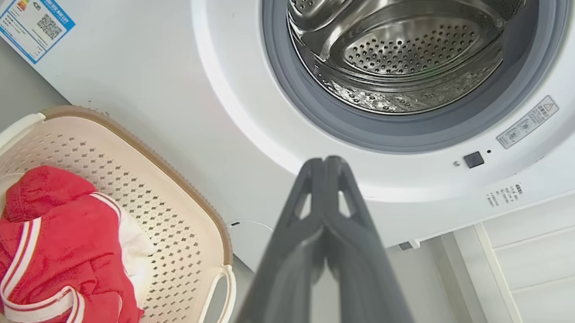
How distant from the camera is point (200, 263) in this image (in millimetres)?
559

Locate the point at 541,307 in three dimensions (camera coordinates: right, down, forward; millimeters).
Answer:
(1209, 705, 1691)

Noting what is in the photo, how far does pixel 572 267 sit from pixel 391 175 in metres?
1.668

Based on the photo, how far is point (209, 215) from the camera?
21.82 inches

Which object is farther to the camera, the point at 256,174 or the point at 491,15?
the point at 491,15

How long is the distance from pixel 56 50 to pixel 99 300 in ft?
1.069

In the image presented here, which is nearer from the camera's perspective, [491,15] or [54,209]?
[54,209]

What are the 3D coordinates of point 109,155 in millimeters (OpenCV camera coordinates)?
(-224, -8, 507)

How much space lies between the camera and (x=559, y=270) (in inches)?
65.54

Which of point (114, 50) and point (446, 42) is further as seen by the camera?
point (446, 42)

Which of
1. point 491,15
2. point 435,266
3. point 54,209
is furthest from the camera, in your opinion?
point 435,266

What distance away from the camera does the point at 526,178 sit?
0.480 metres

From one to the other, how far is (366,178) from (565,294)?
1.703 metres

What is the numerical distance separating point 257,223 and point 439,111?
347 millimetres

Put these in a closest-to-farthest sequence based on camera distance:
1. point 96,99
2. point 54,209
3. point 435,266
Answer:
point 54,209 → point 96,99 → point 435,266

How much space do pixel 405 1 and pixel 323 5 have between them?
168mm

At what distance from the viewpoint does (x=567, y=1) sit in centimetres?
35.9

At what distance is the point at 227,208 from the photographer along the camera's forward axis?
25.37 inches

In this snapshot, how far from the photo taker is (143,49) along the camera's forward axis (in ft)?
1.614

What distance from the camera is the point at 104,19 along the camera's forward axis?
18.89 inches

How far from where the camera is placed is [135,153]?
50.3 centimetres

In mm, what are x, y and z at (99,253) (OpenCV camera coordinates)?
(-213, 105, 460)

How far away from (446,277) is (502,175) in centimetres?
142.1
